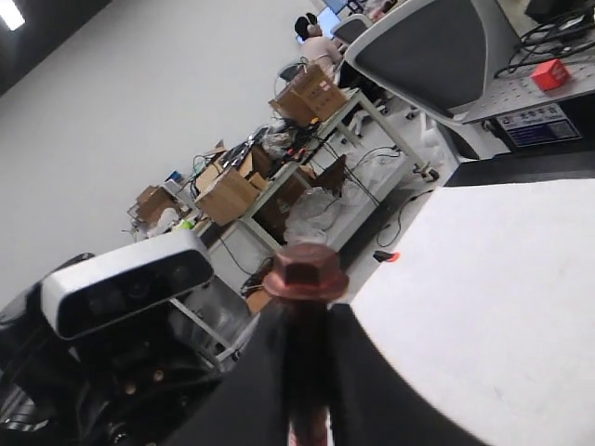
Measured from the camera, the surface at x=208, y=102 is 377.1cm away.
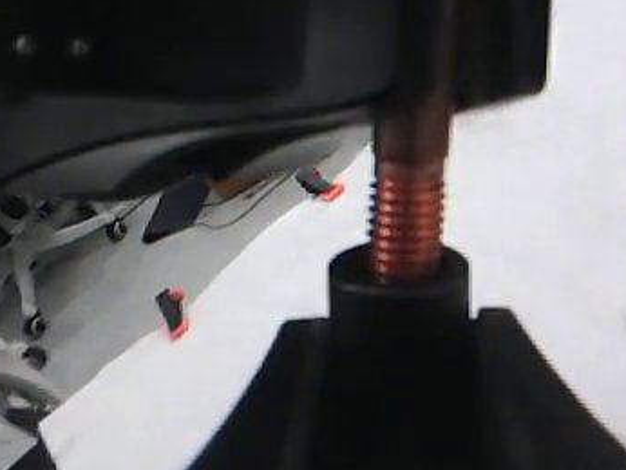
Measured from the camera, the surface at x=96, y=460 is 65.0cm away.
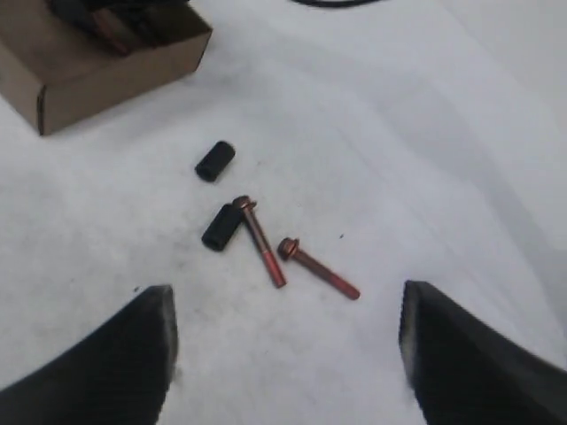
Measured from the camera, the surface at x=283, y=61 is 40.4cm away.
